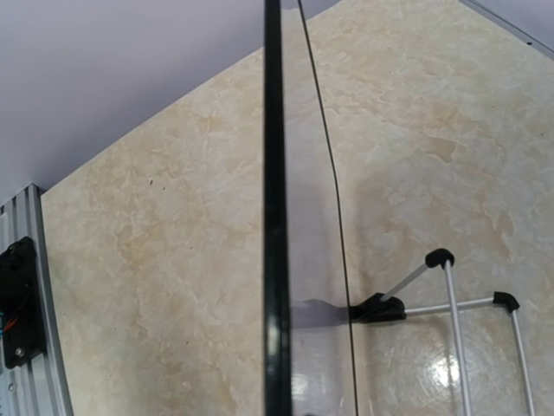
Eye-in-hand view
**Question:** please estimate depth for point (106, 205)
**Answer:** 23.8 in

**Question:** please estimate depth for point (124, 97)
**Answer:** 26.7 in

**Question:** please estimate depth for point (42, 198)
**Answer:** 26.4 in

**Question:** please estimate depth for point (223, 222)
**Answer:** 20.3 in

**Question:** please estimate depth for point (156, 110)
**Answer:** 28.5 in

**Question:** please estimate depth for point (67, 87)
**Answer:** 24.5 in

